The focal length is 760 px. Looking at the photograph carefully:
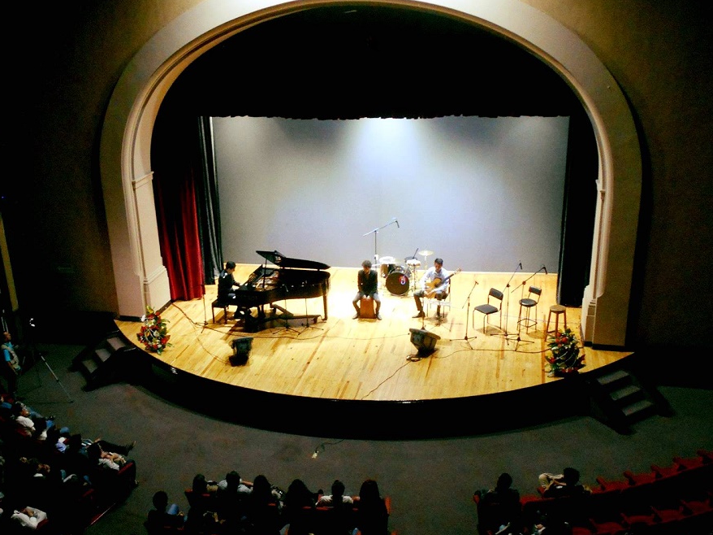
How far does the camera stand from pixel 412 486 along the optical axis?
8.69 m

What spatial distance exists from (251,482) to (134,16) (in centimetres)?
654

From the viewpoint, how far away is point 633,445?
9.41 metres

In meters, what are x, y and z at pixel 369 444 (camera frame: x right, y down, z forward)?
(0.17, 2.24, 9.57)

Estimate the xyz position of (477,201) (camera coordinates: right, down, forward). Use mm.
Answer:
(2153, -1176, 13826)

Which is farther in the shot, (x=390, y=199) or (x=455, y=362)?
(x=390, y=199)

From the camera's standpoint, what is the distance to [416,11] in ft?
34.9

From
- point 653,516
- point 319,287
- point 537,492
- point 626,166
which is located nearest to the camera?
point 653,516

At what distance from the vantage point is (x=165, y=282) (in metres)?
12.6

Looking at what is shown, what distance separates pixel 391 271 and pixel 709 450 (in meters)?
5.80

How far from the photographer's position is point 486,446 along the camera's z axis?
9.44m

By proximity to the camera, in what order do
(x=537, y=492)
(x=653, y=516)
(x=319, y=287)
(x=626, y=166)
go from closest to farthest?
(x=653, y=516) → (x=537, y=492) → (x=626, y=166) → (x=319, y=287)

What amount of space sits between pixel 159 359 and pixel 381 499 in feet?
16.2

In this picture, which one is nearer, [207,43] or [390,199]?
[207,43]

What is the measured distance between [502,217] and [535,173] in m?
0.95

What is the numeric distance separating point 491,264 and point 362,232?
2462 millimetres

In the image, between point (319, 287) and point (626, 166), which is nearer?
point (626, 166)

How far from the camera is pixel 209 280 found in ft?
45.9

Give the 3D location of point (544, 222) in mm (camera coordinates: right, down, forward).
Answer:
(3314, -786, 13662)

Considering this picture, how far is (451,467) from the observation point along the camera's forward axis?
9.05 m

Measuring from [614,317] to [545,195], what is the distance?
11.2 ft

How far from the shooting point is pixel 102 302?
39.7ft

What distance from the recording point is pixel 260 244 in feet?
48.1
